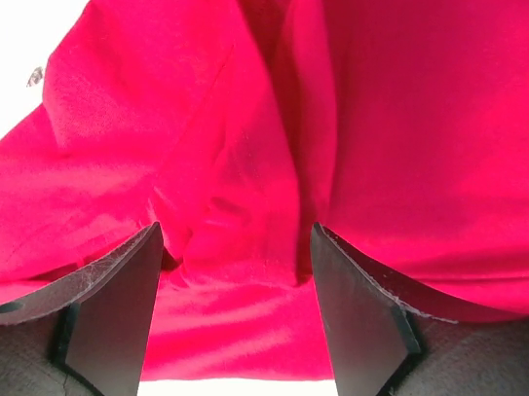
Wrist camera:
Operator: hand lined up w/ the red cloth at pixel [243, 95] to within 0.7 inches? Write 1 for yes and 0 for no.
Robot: 0
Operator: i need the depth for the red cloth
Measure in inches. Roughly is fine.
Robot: 6
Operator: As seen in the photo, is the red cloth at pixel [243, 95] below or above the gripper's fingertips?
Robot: above
